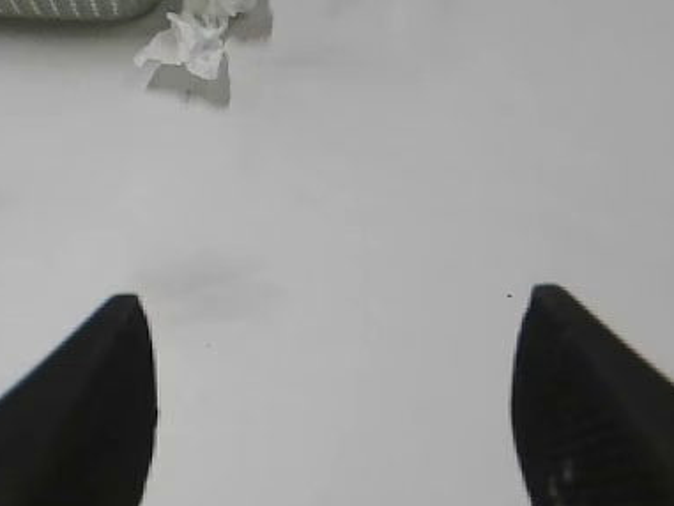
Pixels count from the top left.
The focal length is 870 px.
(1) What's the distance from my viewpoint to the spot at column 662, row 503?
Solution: ~7.5cm
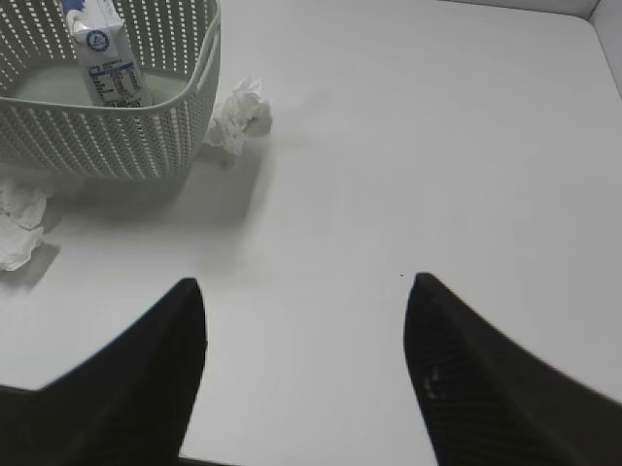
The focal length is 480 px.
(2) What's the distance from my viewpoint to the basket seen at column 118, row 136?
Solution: ~30.9cm
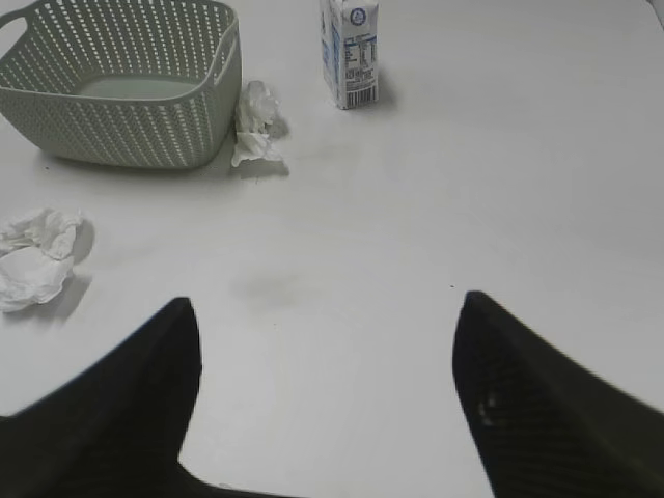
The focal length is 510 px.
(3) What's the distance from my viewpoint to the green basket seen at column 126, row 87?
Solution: ~54.6cm
